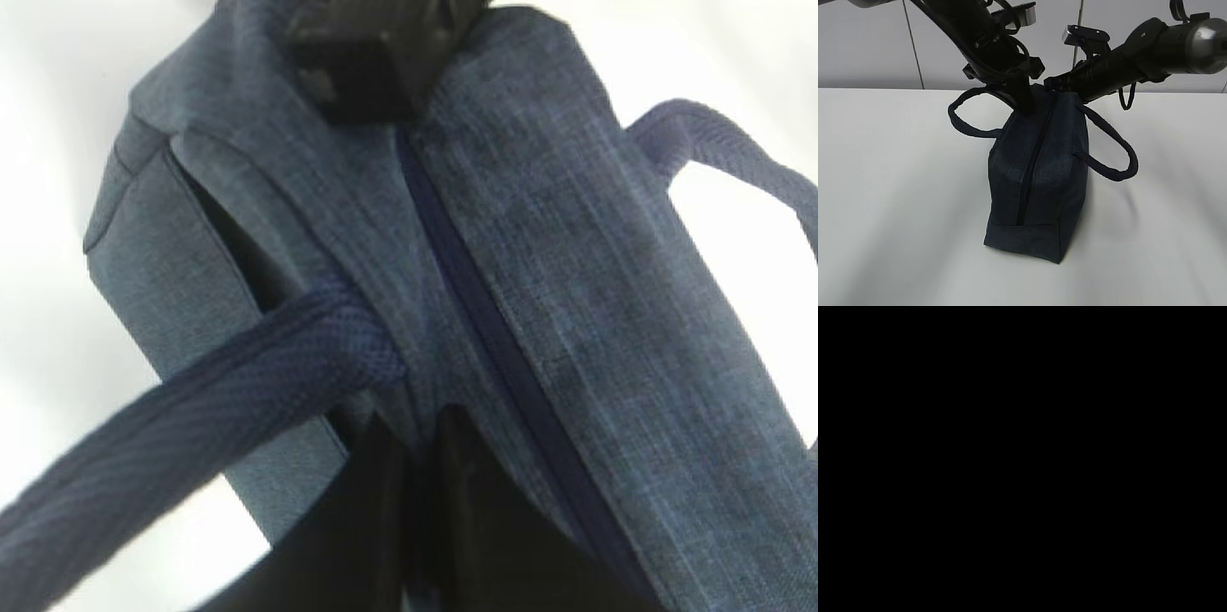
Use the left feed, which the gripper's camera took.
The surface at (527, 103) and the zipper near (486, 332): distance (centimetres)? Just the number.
4.4

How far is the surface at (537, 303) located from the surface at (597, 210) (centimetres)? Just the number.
2.1

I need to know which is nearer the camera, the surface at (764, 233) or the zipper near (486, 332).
zipper near (486, 332)

